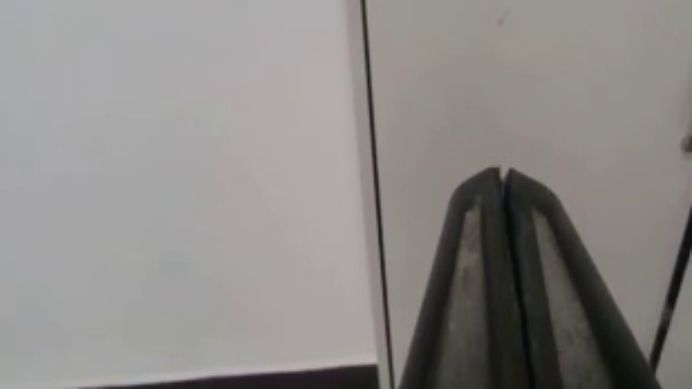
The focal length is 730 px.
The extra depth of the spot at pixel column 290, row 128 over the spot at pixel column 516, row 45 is 34 cm.
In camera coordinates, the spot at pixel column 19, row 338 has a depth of 94 cm.
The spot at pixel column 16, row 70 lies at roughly 72 cm from the camera.
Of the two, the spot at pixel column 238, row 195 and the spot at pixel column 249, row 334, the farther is the spot at pixel column 249, row 334.
